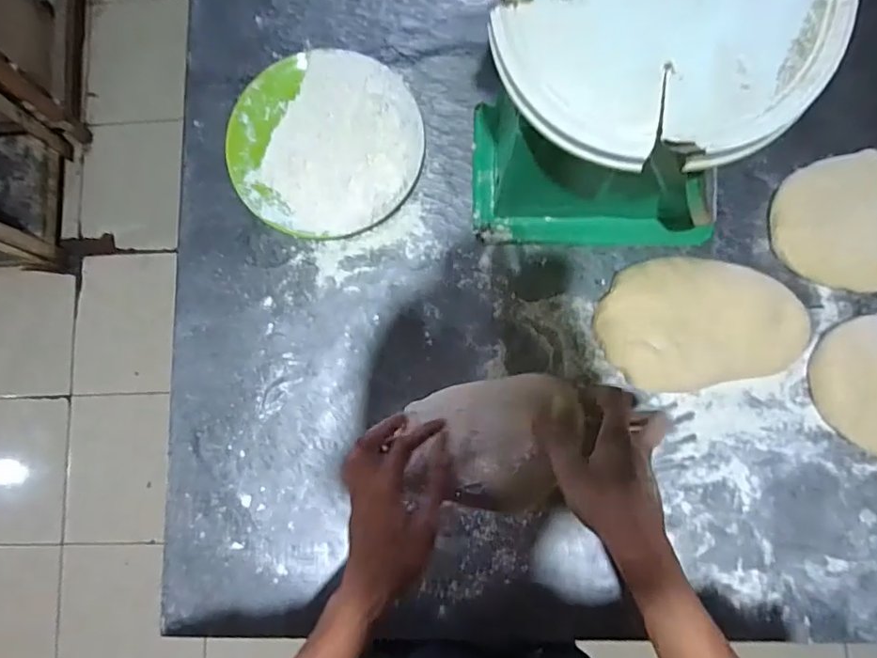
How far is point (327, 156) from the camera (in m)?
0.59
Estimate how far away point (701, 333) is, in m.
0.56
